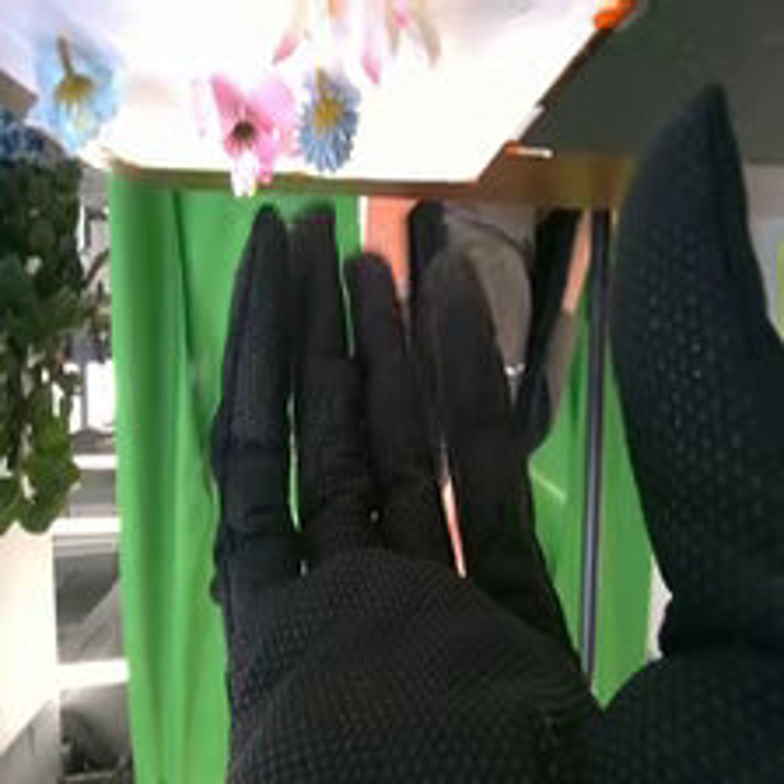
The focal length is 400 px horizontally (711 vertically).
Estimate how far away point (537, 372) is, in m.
0.869
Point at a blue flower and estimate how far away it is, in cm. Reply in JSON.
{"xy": [330, 117], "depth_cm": 21.2}
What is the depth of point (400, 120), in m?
0.252
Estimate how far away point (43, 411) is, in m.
2.579
